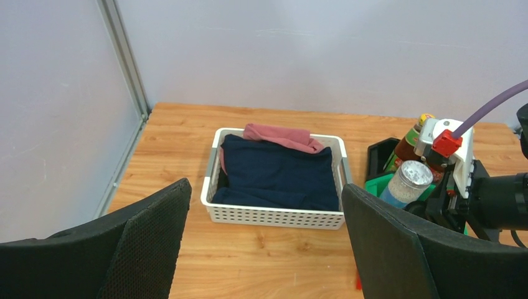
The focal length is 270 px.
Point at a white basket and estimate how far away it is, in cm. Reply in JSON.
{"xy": [226, 213], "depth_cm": 51.4}
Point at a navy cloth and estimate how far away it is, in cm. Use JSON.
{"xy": [279, 177], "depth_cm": 57.8}
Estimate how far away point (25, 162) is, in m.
0.41
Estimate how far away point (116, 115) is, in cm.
66.3
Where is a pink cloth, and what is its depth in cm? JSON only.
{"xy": [294, 138], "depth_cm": 62.2}
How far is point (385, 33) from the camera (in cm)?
65.2
